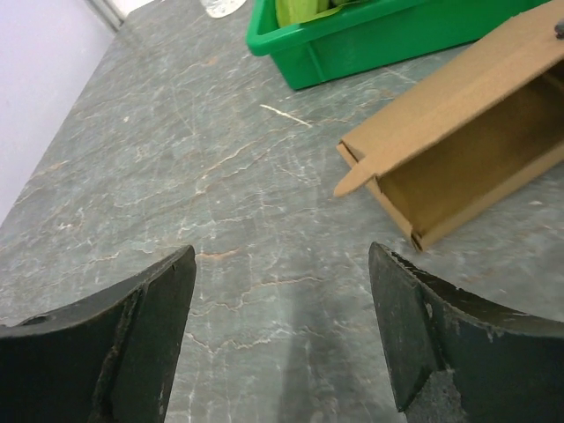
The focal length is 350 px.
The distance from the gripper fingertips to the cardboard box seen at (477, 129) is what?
151 mm away.
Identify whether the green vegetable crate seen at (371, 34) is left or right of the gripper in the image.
I'd say right.
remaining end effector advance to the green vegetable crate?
About 180 mm along the axis.
